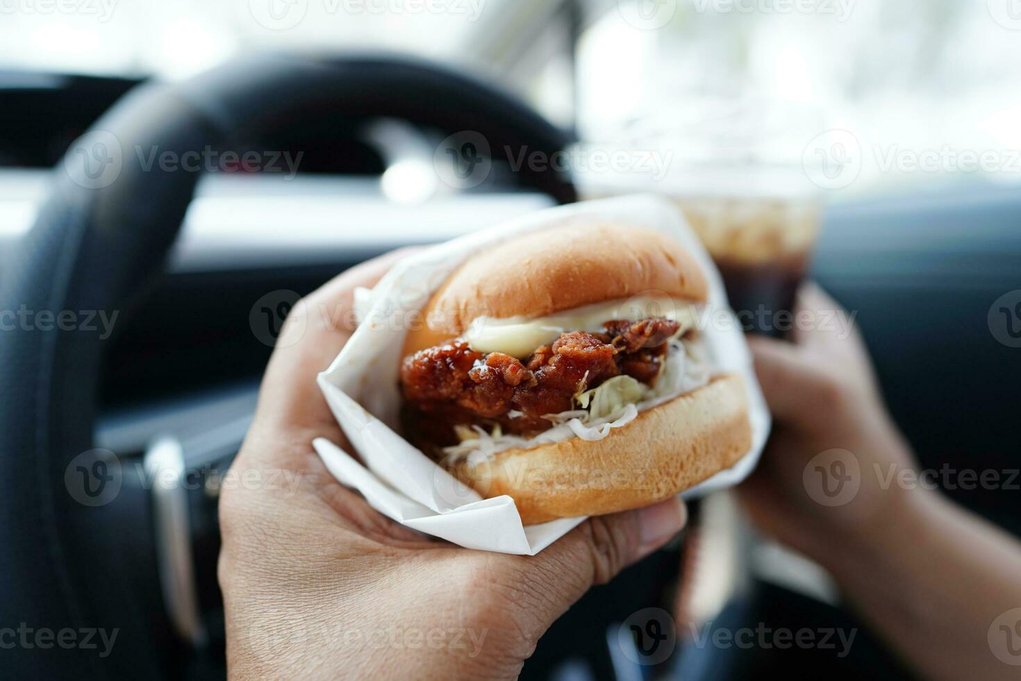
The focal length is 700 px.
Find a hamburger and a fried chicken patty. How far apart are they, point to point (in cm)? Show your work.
Hamburger: pixel (571, 373), depth ≈ 21.9 cm
Fried chicken patty: pixel (525, 383), depth ≈ 22.3 cm
Difference across the image ≈ 1.5 cm
Depth difference = 22.3 − 21.9 = 0.4 cm
Straight-line distance = √(difference across the image² + depth difference²) = √(1.5² + 0.4²) = 1.6 cm
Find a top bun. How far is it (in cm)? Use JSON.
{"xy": [558, 276], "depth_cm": 21.9}
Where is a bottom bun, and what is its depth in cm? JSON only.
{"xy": [623, 458], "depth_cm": 22.2}
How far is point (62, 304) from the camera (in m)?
0.21
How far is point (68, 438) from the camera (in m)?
0.21
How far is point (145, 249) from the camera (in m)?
0.23
